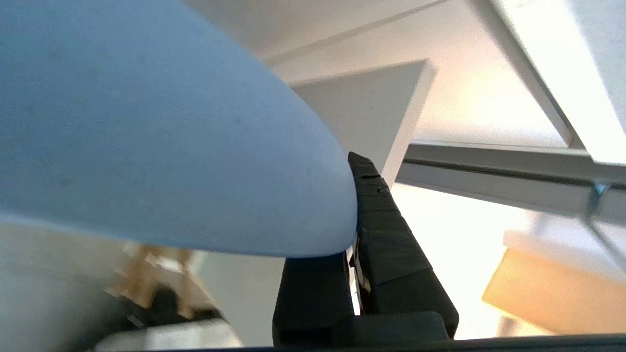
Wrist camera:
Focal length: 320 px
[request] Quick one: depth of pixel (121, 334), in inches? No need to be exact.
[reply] approx. 27 inches
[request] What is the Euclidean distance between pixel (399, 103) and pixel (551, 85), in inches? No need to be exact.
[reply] approx. 8 inches
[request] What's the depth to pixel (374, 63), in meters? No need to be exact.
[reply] approx. 0.40 meters
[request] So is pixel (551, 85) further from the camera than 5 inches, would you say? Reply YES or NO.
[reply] YES
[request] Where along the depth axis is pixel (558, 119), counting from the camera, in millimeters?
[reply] approx. 364 millimeters
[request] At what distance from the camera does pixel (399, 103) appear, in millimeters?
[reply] approx. 227 millimeters
